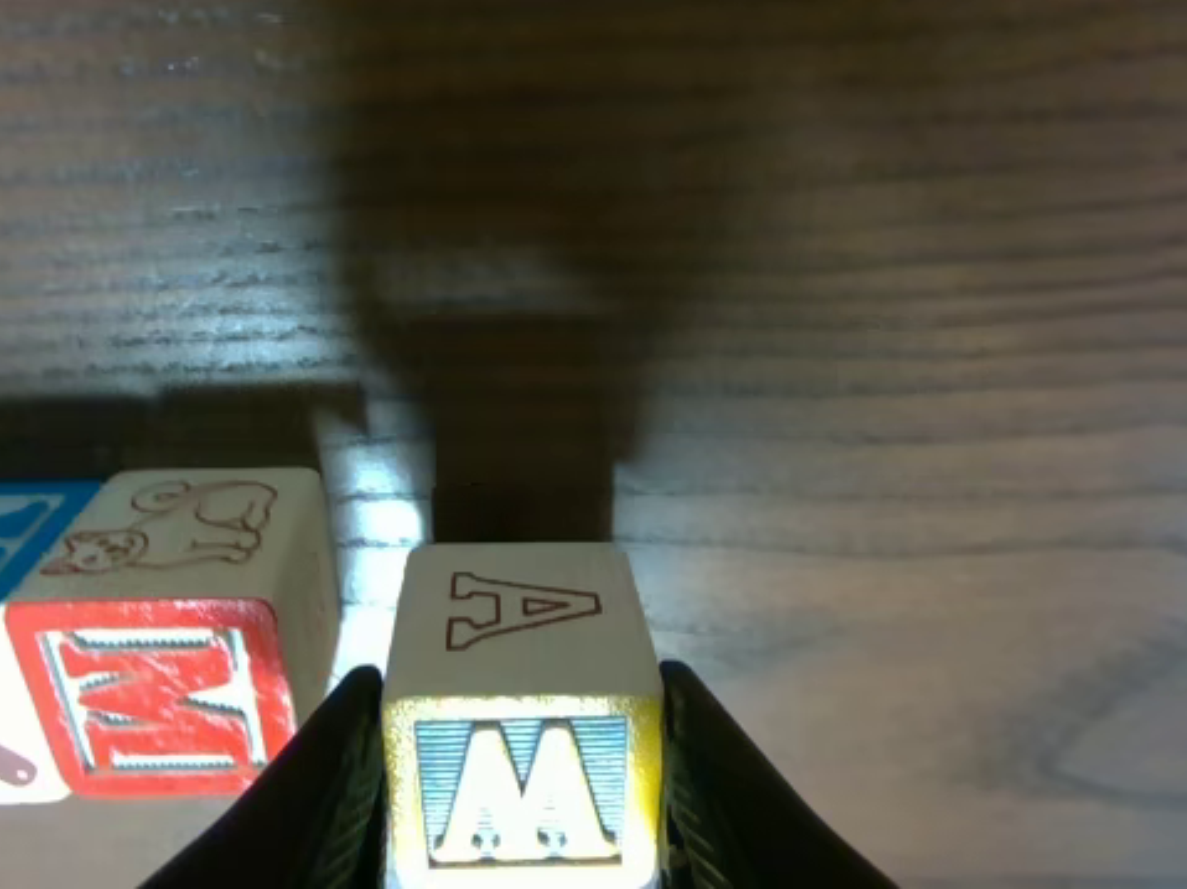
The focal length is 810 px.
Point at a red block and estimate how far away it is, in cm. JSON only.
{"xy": [154, 674], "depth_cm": 9.2}
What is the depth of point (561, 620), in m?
0.09
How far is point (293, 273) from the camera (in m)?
0.10
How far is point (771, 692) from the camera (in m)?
0.14
